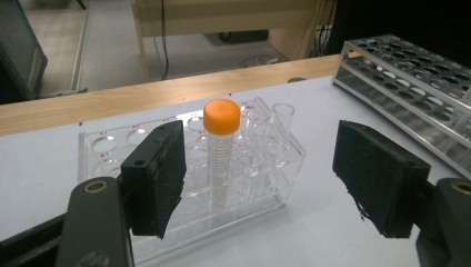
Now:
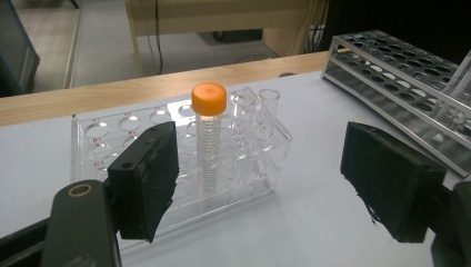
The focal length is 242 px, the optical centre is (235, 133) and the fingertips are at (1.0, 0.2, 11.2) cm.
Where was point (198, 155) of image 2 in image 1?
[208, 171]
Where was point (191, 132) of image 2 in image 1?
[202, 147]
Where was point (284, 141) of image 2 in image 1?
[298, 157]
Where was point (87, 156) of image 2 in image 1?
[94, 172]
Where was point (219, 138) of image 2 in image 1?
[231, 155]
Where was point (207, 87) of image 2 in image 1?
[219, 104]
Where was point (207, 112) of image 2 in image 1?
[219, 132]
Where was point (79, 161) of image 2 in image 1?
[86, 174]
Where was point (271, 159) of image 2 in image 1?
[283, 173]
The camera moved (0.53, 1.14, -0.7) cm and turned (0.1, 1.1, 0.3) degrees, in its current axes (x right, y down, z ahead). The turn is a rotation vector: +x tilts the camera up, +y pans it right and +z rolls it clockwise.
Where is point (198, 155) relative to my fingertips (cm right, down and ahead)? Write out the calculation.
In image 1: (208, 171)
Lens distortion: small
With the camera's turn undone = (208, 171) rotated by (-0.1, -1.1, -0.3) degrees = (203, 172)
Disparity in y = 172 - 155 = 17 px
Pixels from centre = 172 - 133 = 39 px
Depth = (focal length * move down - pixels from centre * move ahead) / disparity = (242 * 1.14 - 39 * (-0.7)) / 17 = (275.88 - (-27.3)) / 17 = 303.18 / 17 = 17.8 cm
Right of the camera = (x - centre x) * depth / focal length = (198 - 235) * 17.8 / 242 = -2.7 cm
Down from the camera = (y - centre y) * depth / focal length = (155 - 133) * 17.8 / 242 = 1.6 cm
From the fingertips = (right, down, depth) - fingertips = (-2.7, 1.6, 17.8) - (1.0, 0.2, 11.2) = (-3.7, 1.4, 6.6) cm
Between the fingers? no
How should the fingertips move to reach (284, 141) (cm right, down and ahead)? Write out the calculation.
In image 1: (298, 157)
Lens distortion: small
With the camera's turn undone = (298, 157) rotated by (-0.1, -1.1, -0.3) degrees = (293, 157)
Disparity in y = 157 - 141 = 16 px
Pixels from centre = 157 - 133 = 24 px
Depth = (focal length * move down - pixels from centre * move ahead) / disparity = (242 * 1.14 - 24 * (-0.7)) / 16 = (275.88 - (-16.8)) / 16 = 292.68 / 16 = 18.3 cm
Right of the camera = (x - centre x) * depth / focal length = (284 - 235) * 18.3 / 242 = 3.7 cm
Down from the camera = (y - centre y) * depth / focal length = (141 - 133) * 18.3 / 242 = 0.6 cm
From the fingertips = (right, down, depth) - fingertips = (3.7, 0.6, 18.3) - (1.0, 0.2, 11.2) = (2.7, 0.4, 7.1) cm
Between the fingers? no
